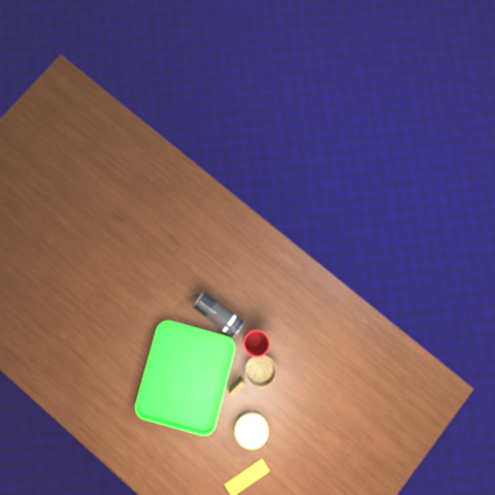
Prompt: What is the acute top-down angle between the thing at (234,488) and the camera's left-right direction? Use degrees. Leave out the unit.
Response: 33

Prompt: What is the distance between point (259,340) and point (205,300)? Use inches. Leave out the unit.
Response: 7.1

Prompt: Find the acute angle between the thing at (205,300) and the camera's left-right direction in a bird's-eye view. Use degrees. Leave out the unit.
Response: 37

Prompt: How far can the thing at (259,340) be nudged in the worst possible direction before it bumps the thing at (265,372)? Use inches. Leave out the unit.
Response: 0.3

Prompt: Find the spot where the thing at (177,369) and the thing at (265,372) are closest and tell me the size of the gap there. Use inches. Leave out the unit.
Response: 1.4

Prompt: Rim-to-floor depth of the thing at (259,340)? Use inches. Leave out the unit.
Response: 3.5

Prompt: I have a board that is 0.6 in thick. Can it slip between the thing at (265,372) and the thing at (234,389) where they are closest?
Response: no

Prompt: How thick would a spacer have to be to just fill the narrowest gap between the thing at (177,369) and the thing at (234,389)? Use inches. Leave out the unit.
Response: 0.4

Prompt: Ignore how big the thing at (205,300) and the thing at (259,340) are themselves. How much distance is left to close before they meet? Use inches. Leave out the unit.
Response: 0.6

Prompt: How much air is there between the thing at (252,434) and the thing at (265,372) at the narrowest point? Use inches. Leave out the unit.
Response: 2.6

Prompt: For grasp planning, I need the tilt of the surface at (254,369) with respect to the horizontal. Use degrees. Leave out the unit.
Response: 0

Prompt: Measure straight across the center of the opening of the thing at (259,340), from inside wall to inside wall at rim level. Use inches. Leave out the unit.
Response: 2.3

